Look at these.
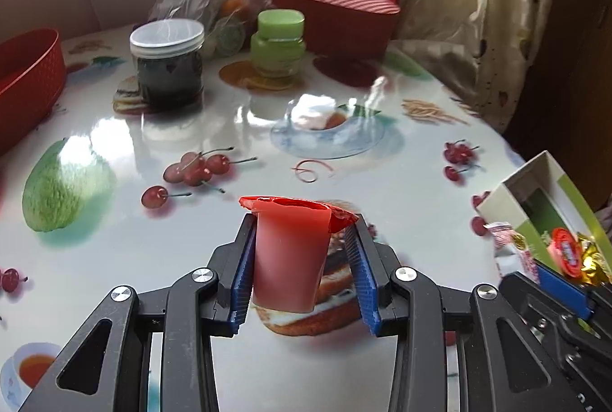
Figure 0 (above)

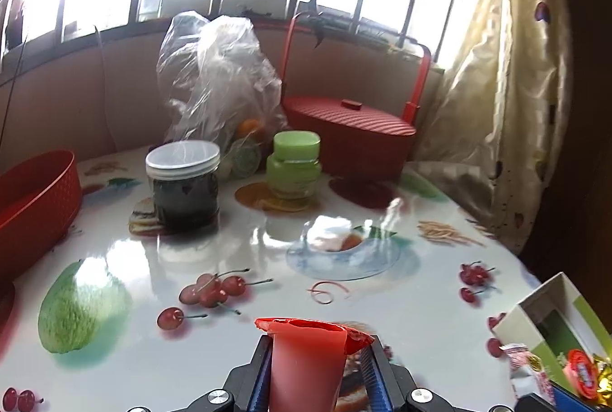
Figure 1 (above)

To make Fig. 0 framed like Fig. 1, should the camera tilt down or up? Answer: Up
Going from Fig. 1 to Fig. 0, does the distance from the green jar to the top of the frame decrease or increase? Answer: Decrease
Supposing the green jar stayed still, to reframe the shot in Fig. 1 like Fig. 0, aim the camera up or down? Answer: Down
